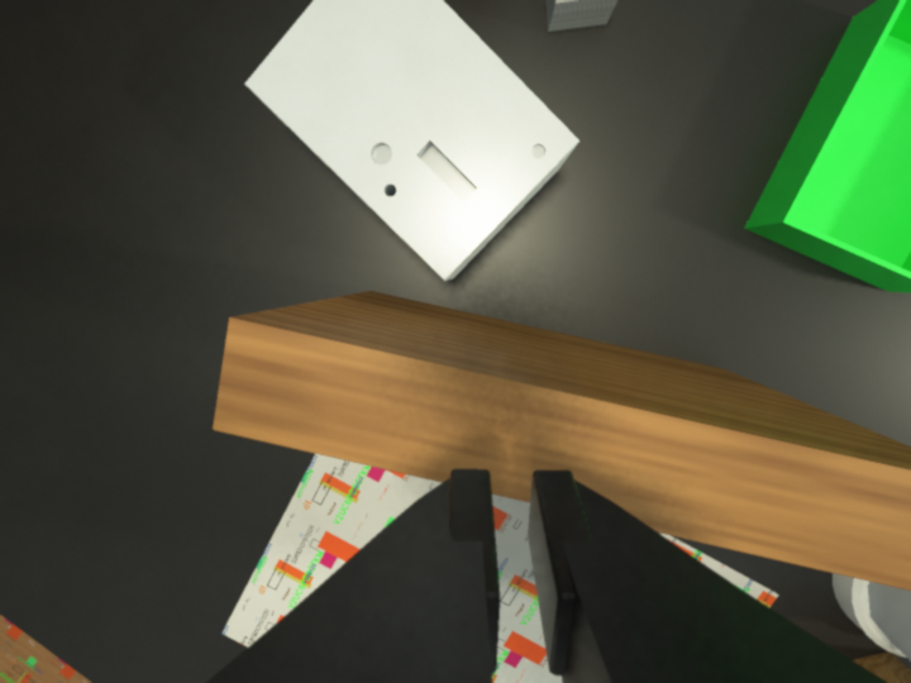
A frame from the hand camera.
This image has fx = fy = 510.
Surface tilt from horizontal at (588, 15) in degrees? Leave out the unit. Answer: 90
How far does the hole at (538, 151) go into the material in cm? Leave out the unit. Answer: 0.3
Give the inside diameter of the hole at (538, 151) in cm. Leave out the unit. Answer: 0.6
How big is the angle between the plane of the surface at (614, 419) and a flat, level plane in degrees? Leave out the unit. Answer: 0
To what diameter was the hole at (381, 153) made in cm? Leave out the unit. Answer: 1.0
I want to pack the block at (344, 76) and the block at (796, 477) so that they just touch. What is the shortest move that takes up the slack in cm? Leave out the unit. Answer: 1.8
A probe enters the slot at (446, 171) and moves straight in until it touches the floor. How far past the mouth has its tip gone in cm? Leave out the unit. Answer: 1.0
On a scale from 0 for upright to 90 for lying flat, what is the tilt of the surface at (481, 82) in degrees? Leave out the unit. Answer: 90
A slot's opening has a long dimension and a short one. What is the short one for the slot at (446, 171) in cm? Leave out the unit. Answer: 0.9
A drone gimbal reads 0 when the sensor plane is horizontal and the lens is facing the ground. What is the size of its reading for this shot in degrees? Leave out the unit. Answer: 9
